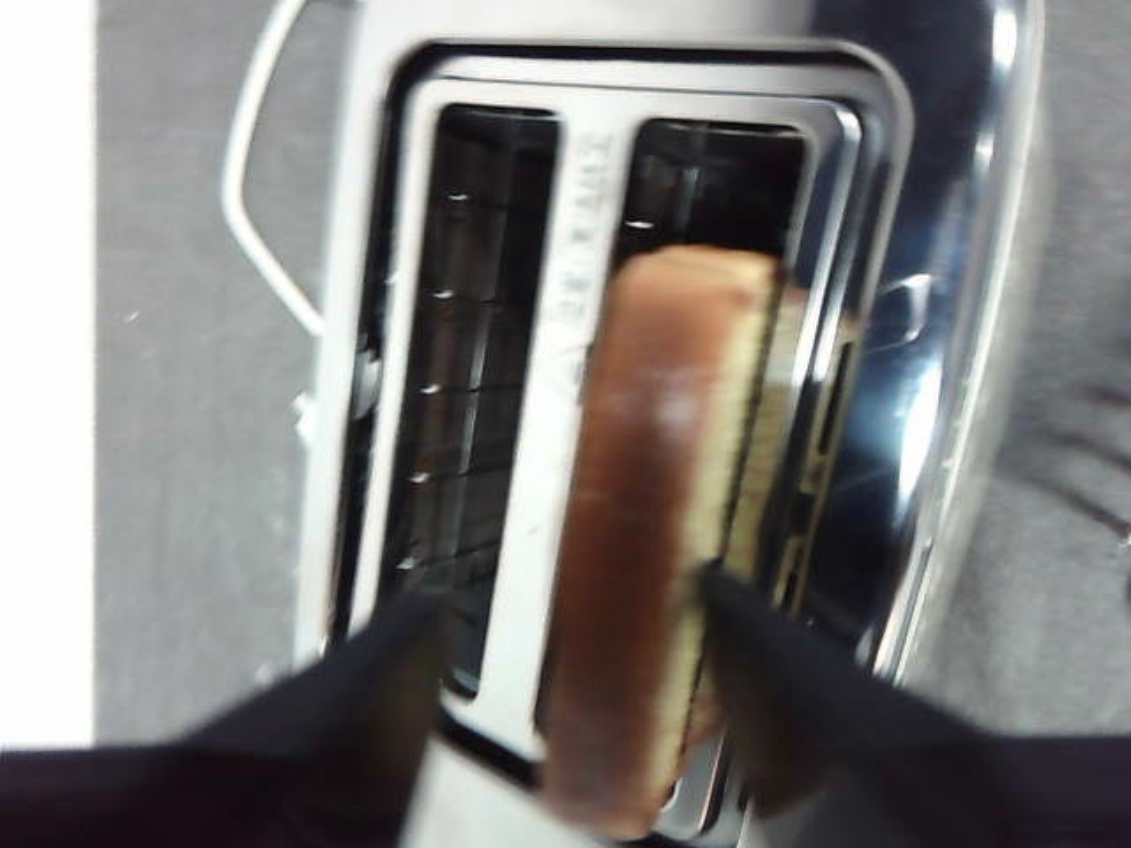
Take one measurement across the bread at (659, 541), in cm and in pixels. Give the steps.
Real span ≈ 2.8 cm
Edges: (564, 527), (726, 552)
Span in pixels = √((726 - 564)² + (552 - 527)²) = 164 px
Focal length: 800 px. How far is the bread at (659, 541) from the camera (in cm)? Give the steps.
Distance = focal length × real span / span in pixels = 800 × 2.8 / 164 = 13.7 cm
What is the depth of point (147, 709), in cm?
62.7
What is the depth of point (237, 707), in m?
0.087
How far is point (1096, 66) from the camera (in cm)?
27.1
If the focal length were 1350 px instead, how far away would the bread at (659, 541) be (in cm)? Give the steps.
Distance = focal length × real span / span in pixels = 1350 × 2.8 / 164 = 23.0 cm
